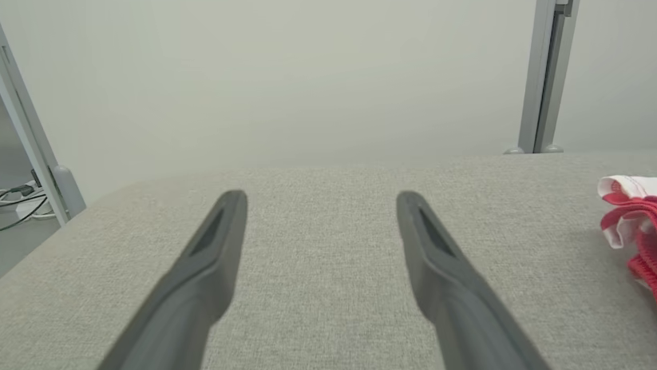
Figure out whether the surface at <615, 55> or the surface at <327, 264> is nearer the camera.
the surface at <327, 264>

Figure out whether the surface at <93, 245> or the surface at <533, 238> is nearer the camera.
the surface at <533, 238>

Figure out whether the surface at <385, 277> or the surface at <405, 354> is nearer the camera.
the surface at <405, 354>

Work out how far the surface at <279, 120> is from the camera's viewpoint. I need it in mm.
767 mm

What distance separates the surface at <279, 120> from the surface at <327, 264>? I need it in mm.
511 mm

